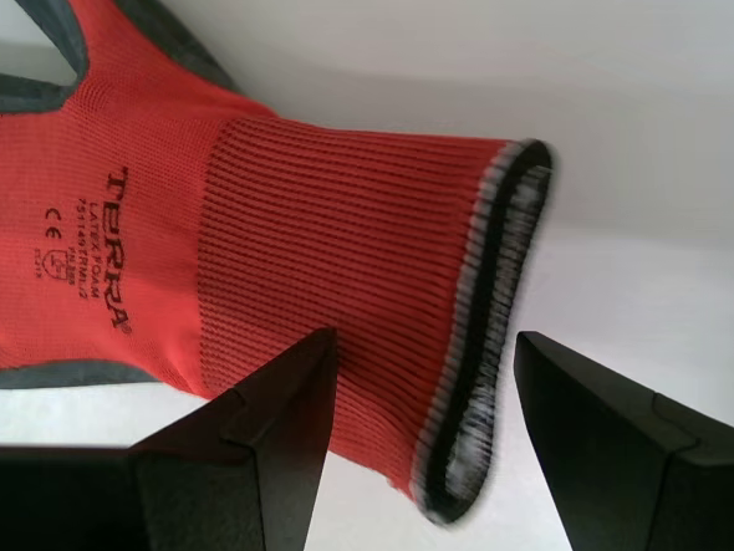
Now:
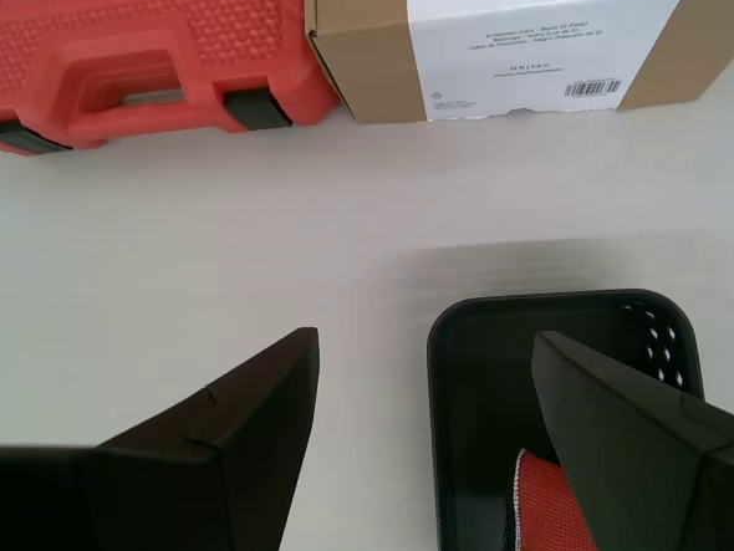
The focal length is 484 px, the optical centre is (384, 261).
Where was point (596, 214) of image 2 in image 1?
out of view
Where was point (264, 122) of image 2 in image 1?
out of view
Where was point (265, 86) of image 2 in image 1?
out of view
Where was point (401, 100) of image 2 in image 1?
out of view
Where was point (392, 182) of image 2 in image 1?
out of view
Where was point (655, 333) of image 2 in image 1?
out of view
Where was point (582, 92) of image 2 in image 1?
out of view
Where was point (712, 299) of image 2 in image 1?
out of view
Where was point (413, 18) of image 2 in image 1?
out of view
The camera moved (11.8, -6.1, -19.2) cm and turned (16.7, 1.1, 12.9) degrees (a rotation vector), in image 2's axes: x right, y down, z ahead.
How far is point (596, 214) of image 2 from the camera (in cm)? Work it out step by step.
In image 1: out of view, so can't triangulate
Estimated depth: about 30.7 cm
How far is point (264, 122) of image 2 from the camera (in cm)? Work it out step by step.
In image 1: out of view, so can't triangulate
Estimated depth: about 32.3 cm
